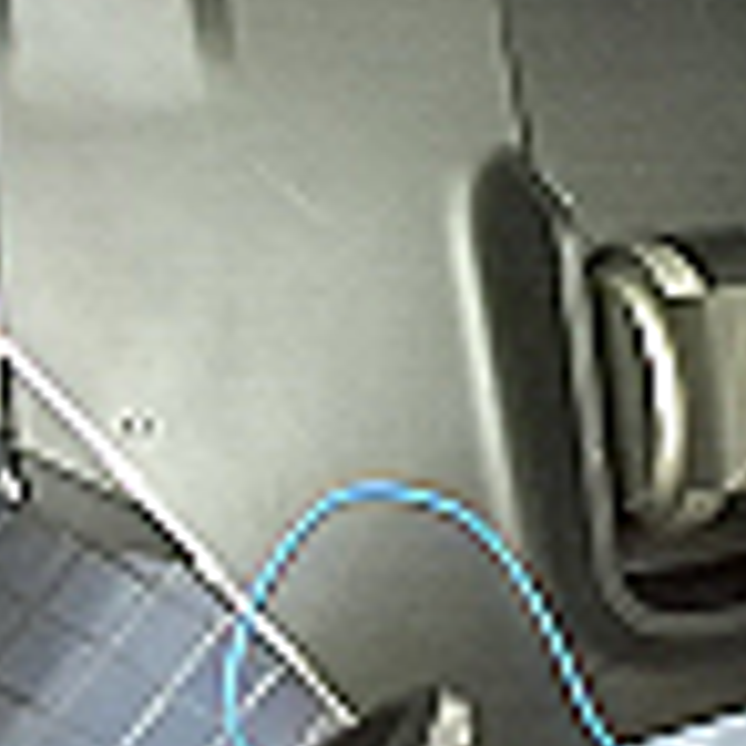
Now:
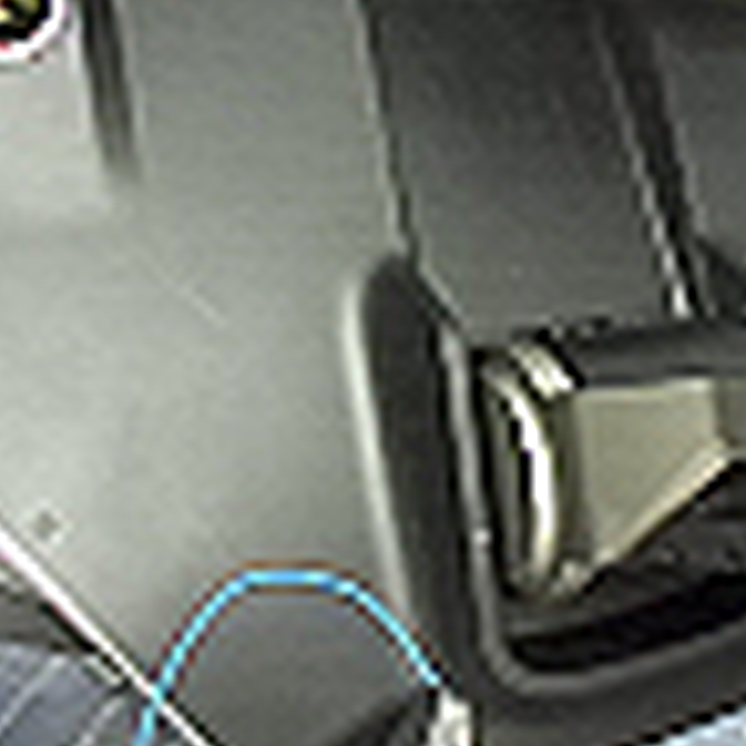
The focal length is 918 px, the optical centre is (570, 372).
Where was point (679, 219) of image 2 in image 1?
out of view
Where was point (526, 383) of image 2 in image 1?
[648, 280]
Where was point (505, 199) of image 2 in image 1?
[633, 90]
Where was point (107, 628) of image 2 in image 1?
[200, 537]
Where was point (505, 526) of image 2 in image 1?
[624, 446]
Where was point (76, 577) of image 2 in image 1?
[169, 482]
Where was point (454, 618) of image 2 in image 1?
[567, 548]
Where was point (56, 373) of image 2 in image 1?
[148, 266]
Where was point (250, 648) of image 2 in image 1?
[348, 567]
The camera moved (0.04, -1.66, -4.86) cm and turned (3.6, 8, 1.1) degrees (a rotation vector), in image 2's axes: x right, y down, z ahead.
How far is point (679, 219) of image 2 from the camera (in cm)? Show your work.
Match in image 1: out of view, so can't triangulate
Depth by eye: about 57.1 cm
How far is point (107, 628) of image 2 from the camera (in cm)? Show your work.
Match in image 1: (200, 537)
Lens distortion: small
Without the rotation = (200, 537) rotated by (-3.6, -8, -1.1) degrees = (38, 620)
Disparity in x = 38 - 107 = -69 px
Pixels from centre = 38 - 570 = -532 px
Depth = (focal length * move right - pixels from centre * move ahead) / disparity = (918 * 0.04 - (-532) * (-4.86)) / (-69) = (36.72 - 2585.52) / (-69) = -2548.8 / (-69) = 36.9 cm
